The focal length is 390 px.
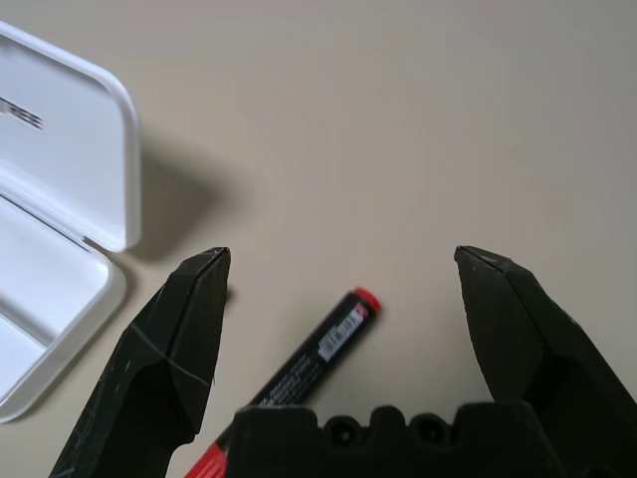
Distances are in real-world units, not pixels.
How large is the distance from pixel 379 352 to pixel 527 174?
0.454 ft

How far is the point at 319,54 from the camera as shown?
28.3 cm

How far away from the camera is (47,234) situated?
21.4 centimetres

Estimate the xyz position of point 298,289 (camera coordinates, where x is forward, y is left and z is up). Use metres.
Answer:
(0.198, 0.007, -0.025)

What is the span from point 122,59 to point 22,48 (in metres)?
0.115

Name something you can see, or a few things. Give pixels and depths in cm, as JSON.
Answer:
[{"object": "marker", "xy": [317, 352], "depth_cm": 17.6}]

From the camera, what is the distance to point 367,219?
0.709 feet

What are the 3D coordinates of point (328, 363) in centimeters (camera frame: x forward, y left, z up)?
(17.5, -0.7, -5.6)

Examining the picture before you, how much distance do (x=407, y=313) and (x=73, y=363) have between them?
6.35 inches

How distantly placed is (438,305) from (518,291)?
0.106 m

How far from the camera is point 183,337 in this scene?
0.270 feet

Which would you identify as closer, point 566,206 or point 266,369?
point 266,369

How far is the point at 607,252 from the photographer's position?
0.203m

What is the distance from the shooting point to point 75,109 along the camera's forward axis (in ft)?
0.559

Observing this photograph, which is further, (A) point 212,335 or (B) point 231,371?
(B) point 231,371

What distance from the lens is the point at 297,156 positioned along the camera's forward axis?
9.36 inches

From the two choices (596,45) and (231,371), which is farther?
(596,45)

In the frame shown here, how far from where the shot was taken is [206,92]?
0.265m
